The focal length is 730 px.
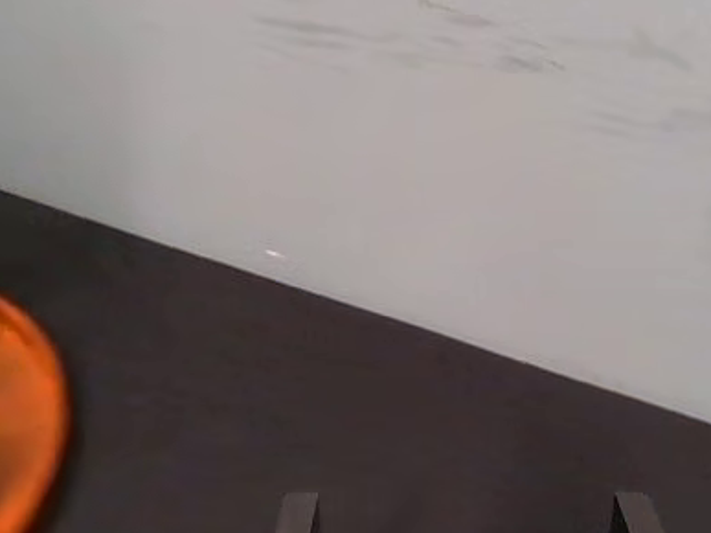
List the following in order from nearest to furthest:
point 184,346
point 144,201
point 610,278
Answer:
point 610,278
point 184,346
point 144,201

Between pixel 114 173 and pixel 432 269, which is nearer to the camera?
pixel 432 269

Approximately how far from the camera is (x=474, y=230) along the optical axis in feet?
1.341

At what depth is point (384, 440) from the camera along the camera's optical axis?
354 millimetres

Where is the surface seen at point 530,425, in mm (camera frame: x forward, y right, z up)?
(368, 91, -83)

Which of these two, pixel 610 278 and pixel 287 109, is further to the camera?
pixel 287 109

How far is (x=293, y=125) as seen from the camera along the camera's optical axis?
43.9 cm

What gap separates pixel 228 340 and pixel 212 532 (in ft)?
0.449

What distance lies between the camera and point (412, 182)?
41.6 cm

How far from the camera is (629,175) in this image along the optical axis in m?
0.357

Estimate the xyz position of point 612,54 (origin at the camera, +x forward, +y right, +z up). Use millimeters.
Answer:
(339, 123, 102)

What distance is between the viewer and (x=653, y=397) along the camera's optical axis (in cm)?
39.6

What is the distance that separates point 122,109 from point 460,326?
0.263 meters

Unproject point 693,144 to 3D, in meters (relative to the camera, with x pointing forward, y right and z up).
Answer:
(0.337, 0.164, 0.060)

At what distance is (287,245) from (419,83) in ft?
0.470

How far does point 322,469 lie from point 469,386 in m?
0.101

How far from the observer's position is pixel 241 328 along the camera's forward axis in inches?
17.12

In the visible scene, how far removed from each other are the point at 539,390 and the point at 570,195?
0.109m

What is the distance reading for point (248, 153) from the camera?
46.3 centimetres

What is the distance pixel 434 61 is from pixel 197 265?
214 mm

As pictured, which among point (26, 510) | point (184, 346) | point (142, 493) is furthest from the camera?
point (184, 346)

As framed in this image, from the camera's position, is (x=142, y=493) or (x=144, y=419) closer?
(x=142, y=493)

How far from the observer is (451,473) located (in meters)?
0.336
